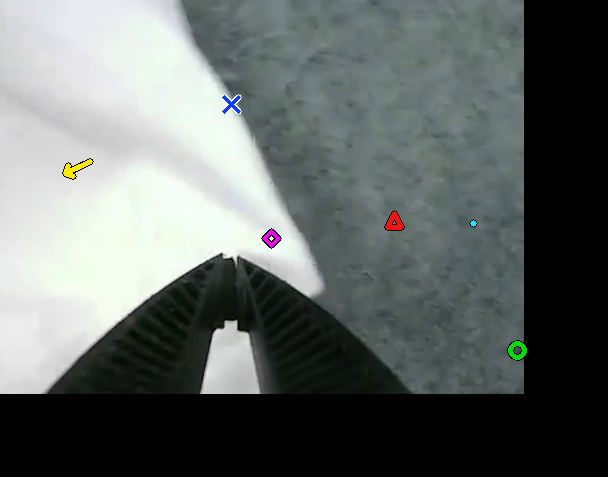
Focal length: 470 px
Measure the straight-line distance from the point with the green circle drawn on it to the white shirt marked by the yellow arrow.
20.7 cm
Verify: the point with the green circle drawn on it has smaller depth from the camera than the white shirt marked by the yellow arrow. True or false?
false
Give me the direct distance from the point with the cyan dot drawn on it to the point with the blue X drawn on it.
11.0 cm
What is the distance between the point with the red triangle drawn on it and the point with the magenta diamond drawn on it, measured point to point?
5.0 cm
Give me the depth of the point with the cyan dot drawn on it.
19.3 cm
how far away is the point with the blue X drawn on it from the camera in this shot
17.1 cm
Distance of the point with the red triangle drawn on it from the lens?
18.9 cm
